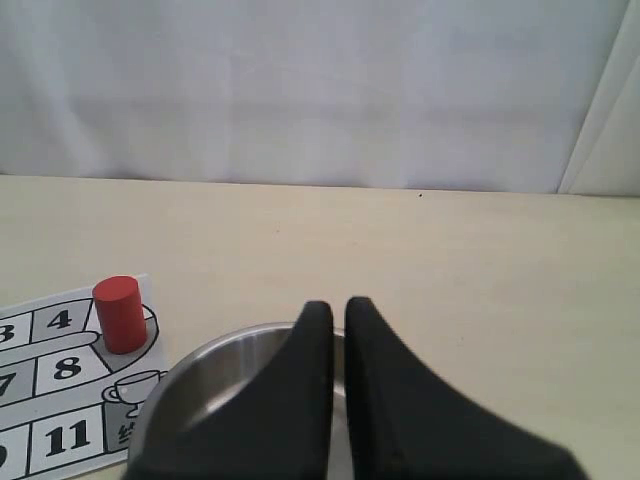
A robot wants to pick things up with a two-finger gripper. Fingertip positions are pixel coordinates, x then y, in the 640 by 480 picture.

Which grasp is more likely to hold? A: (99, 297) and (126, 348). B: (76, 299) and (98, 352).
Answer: A

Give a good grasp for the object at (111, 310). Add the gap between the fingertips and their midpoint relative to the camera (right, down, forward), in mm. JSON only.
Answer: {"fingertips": [[84, 327], [156, 309]], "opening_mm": 56, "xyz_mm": [-164, 80, 411]}

